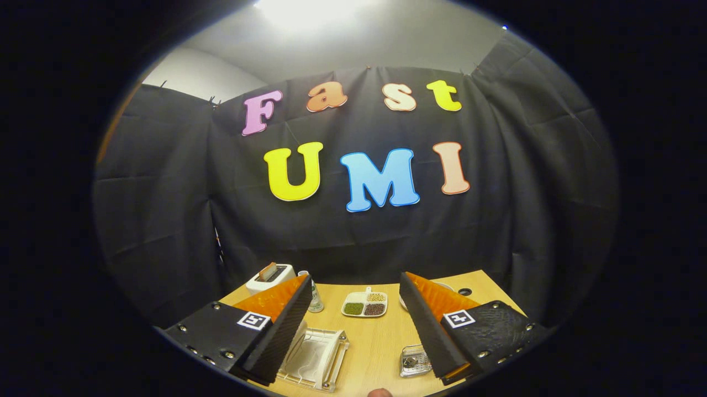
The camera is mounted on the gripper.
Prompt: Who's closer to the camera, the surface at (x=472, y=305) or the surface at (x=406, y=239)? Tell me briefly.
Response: the surface at (x=472, y=305)

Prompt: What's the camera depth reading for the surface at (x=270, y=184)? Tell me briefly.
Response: It's 31.1 in away.

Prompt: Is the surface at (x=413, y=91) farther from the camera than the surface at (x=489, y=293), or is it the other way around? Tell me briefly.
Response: The surface at (x=413, y=91) lies farther out.

